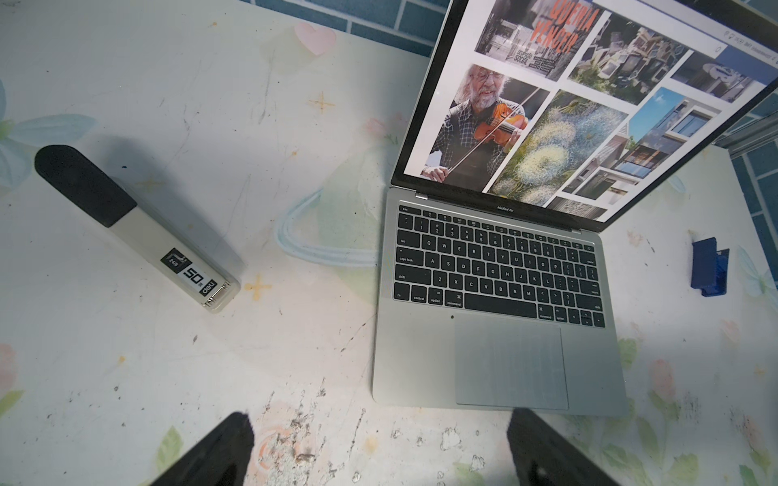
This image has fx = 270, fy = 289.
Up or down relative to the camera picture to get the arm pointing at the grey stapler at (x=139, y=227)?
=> up
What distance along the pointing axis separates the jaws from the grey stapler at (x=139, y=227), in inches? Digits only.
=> 5.2
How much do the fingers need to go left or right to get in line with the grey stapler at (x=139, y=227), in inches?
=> left: 7.1
